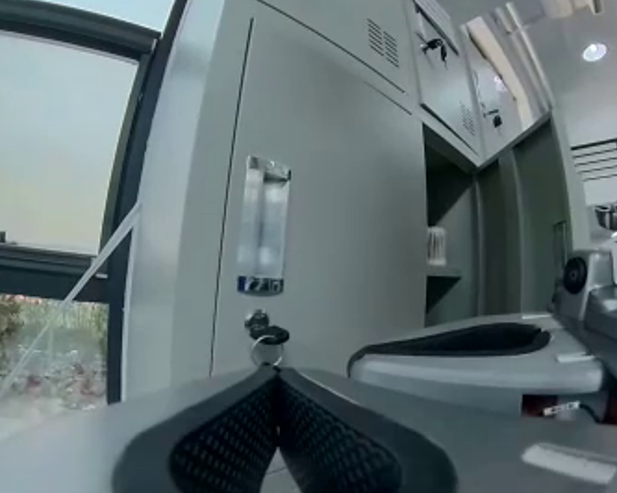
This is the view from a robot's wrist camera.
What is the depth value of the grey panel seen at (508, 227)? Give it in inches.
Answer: 17.8 in
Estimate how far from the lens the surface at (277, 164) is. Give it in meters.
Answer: 0.230 m
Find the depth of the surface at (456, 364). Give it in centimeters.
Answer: 9.8 cm
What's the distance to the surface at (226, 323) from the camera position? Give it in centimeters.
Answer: 19.6 cm
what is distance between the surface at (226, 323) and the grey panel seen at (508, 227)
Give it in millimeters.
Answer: 500 mm
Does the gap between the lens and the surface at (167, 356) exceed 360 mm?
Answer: No
